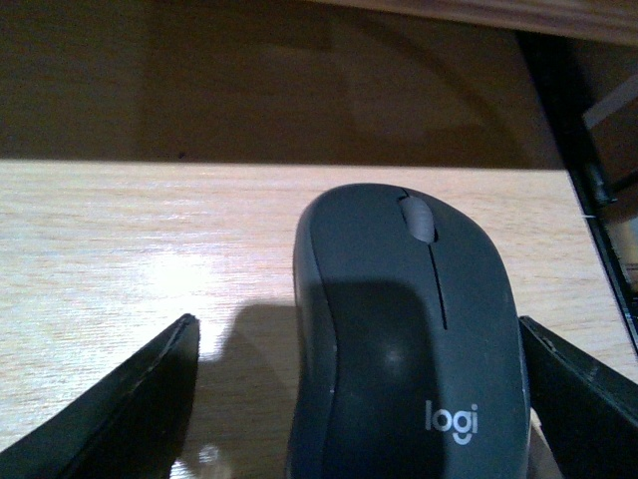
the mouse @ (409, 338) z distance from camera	8.2 cm
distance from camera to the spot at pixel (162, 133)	12.8 cm
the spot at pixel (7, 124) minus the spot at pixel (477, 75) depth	-5.4 cm
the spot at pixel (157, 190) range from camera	12.0 cm
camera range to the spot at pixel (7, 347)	9.6 cm
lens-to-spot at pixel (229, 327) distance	11.0 cm
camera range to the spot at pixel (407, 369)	8.0 cm
